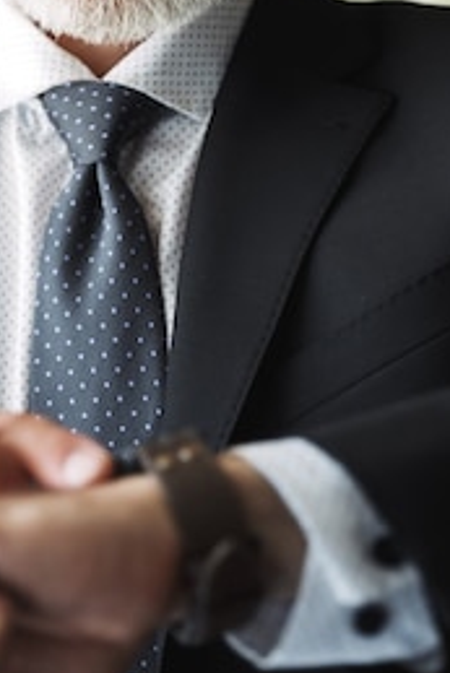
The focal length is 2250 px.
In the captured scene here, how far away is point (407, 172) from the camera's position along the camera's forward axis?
55.2 inches

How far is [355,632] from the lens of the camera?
918 millimetres

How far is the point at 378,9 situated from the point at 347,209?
21 centimetres

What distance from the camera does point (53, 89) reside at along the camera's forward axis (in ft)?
4.76

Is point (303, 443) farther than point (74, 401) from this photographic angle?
No

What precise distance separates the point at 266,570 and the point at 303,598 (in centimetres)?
2

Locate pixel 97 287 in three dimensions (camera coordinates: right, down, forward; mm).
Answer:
(-78, -30, 1378)

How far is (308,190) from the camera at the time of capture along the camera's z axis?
140 centimetres

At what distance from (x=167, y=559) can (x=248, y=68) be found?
65 cm

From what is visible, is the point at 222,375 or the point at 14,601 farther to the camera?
the point at 222,375

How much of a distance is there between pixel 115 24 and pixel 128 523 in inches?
25.1

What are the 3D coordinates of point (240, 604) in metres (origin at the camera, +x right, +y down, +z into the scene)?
(0.01, 0.10, 0.89)

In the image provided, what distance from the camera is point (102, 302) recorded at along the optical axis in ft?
4.50

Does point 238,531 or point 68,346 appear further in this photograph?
point 68,346

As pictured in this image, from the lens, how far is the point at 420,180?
1394 mm

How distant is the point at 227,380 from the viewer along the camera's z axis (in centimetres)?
132

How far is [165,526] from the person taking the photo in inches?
34.0

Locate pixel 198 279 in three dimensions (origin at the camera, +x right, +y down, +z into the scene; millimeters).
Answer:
(-16, -34, 1353)

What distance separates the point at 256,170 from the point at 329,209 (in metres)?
0.05

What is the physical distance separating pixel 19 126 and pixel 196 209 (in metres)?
0.16

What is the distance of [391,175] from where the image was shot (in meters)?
1.41
